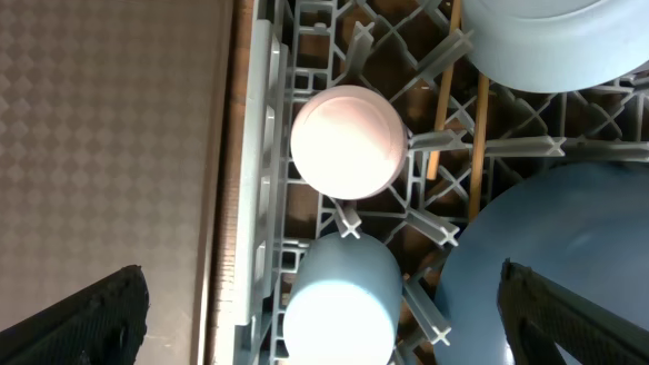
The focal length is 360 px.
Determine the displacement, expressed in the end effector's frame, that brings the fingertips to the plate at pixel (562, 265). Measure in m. Right by 0.126m, down by 0.052m, forward by 0.073m
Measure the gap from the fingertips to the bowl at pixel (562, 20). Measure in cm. ~17.9cm
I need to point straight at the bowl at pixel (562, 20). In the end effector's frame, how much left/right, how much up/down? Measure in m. Right by 0.121m, up by 0.062m
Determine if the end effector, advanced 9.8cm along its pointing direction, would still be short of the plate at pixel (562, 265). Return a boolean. False
